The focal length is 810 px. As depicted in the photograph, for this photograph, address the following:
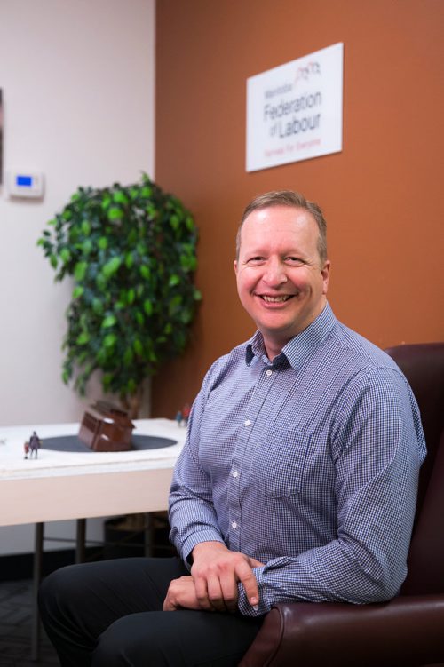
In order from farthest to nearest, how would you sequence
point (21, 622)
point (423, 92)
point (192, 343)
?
point (192, 343)
point (21, 622)
point (423, 92)

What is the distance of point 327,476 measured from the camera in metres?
1.54

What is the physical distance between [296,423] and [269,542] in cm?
25

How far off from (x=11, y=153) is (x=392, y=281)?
2031mm

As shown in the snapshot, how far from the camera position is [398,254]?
2486 mm

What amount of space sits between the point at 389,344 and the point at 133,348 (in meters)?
1.34

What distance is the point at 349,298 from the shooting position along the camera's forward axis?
2.71 meters

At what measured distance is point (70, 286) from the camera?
385 centimetres

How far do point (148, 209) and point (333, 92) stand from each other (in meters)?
1.08

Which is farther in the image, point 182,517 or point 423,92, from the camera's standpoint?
point 423,92

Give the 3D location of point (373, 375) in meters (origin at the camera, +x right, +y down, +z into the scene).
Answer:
(0.29, 0.08, 1.54)

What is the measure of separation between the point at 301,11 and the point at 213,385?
1.66 metres

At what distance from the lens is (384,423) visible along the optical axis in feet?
4.84

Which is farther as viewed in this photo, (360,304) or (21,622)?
(21,622)

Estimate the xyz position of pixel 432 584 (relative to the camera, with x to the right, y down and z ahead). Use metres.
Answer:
(0.44, 0.52, 1.67)

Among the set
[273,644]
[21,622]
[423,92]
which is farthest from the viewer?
[21,622]

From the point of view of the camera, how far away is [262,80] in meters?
3.15

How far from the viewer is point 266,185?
10.3 ft

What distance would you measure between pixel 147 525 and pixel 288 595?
1.67 m

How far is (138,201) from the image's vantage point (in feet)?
11.7

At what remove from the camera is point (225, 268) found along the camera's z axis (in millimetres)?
3457

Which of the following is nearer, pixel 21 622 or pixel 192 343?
pixel 21 622

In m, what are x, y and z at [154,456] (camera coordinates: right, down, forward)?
(-0.20, 0.36, 2.34)
